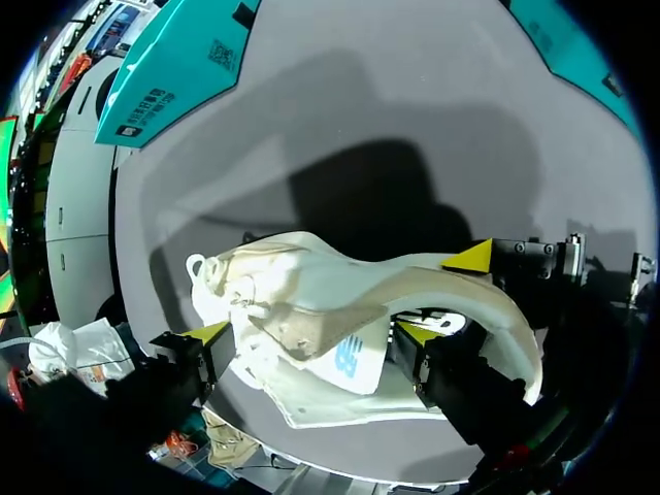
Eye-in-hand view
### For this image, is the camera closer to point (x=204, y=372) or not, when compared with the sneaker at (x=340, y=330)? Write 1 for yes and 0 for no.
1

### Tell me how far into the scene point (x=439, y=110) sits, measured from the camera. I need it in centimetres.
around 13.8 centimetres

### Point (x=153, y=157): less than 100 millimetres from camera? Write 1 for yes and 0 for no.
0

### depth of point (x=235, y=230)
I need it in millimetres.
around 234 millimetres

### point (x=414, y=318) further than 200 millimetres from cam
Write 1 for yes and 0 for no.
0

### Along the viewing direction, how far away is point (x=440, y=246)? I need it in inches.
around 6.1 inches

